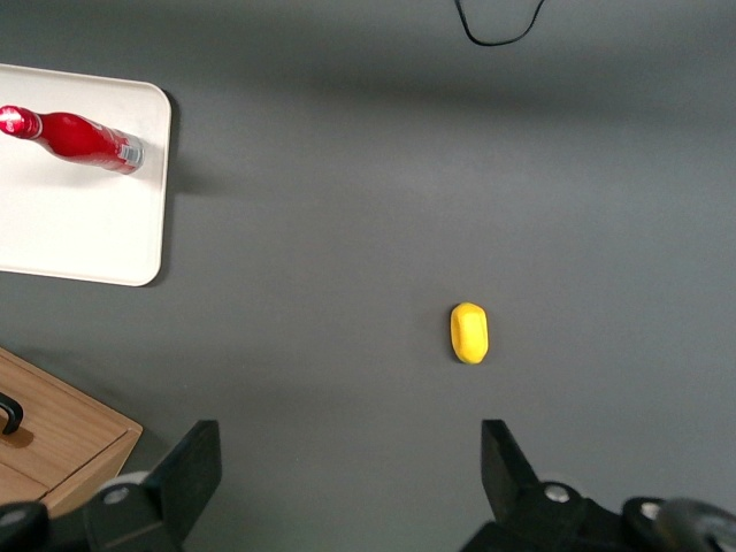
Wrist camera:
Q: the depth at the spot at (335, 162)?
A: Looking through the camera, the spot at (335, 162) is about 58.5 centimetres away.
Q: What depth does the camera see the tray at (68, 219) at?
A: The tray at (68, 219) lies at roughly 58.4 centimetres from the camera.
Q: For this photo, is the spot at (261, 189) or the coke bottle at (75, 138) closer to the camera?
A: Depth-wise, of the spot at (261, 189) and the coke bottle at (75, 138), the nearer is the coke bottle at (75, 138).
